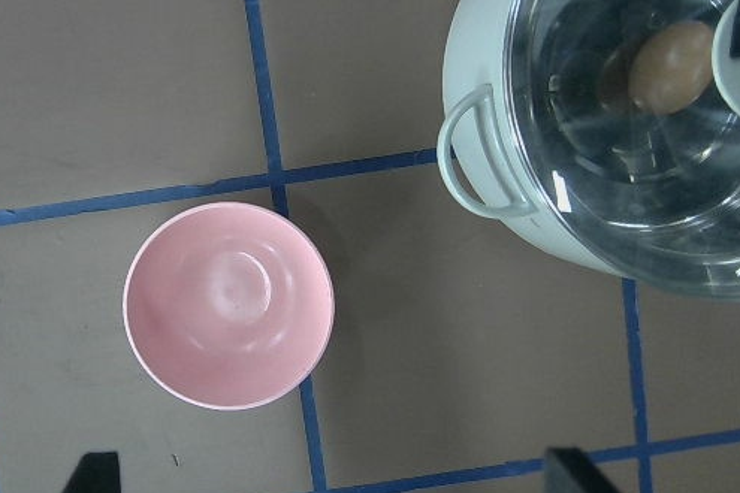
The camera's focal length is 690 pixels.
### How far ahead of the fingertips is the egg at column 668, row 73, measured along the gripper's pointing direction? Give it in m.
0.258 m forward.

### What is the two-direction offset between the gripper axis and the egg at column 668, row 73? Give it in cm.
Move 22.0 cm right and 11.5 cm up.

